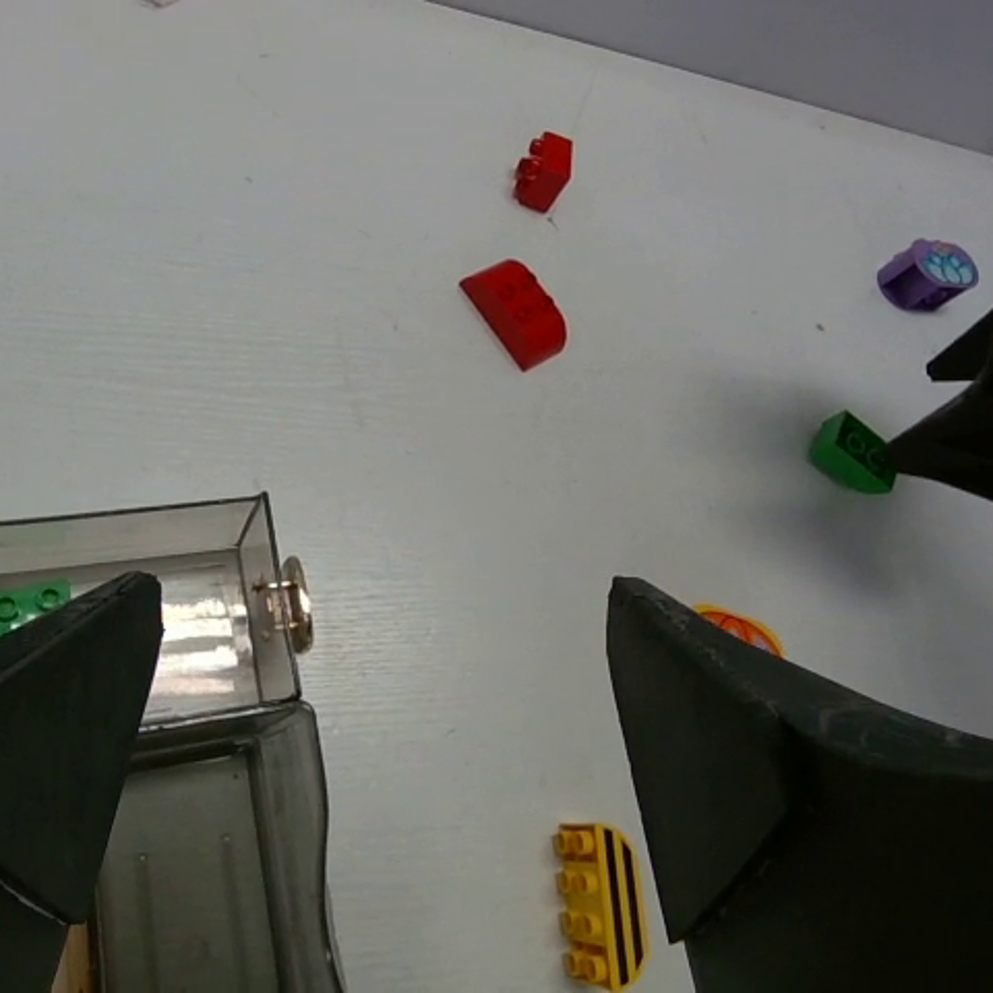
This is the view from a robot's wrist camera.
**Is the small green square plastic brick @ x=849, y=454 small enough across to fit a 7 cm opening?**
yes

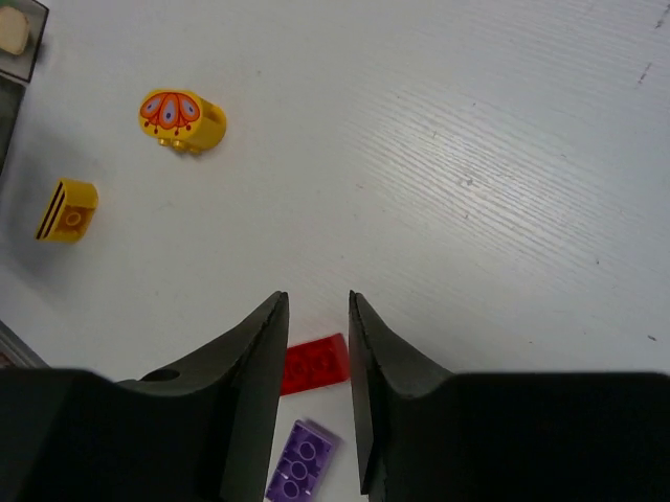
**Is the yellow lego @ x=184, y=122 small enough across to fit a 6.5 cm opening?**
yes

